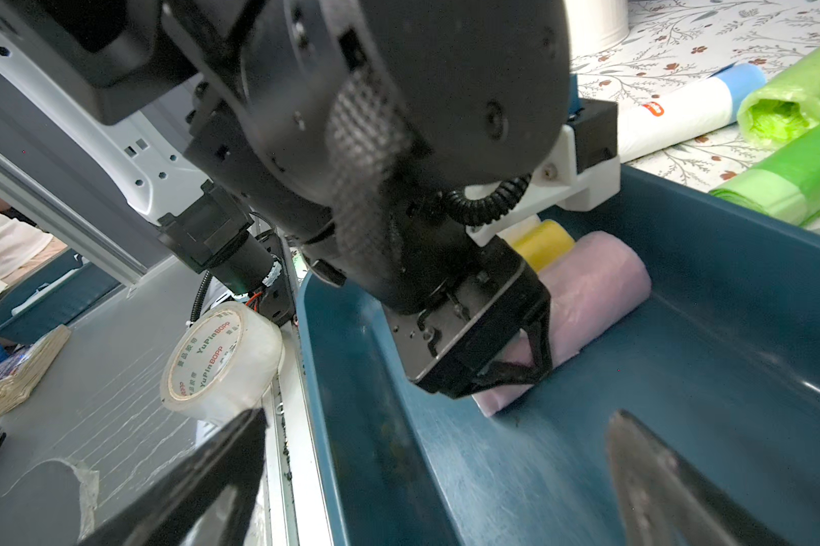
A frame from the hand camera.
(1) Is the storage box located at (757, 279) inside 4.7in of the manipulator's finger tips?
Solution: No
